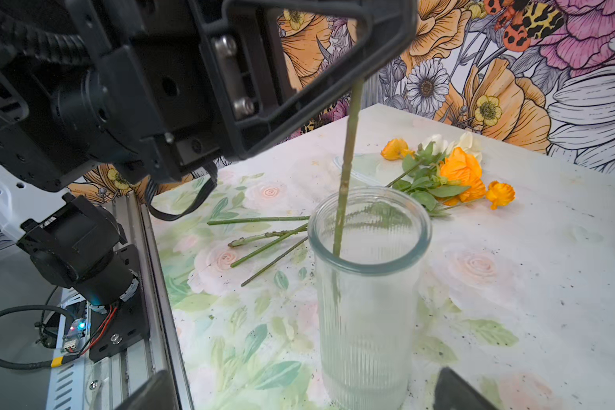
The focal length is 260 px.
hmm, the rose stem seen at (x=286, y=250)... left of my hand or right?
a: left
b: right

a

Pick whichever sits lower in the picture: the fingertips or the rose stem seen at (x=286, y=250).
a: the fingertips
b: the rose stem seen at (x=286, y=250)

a

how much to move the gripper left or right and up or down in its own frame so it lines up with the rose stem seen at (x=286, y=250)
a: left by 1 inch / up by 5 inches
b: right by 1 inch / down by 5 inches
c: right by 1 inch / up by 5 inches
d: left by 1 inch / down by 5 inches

d

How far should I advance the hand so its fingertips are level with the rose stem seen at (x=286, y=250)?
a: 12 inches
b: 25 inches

a

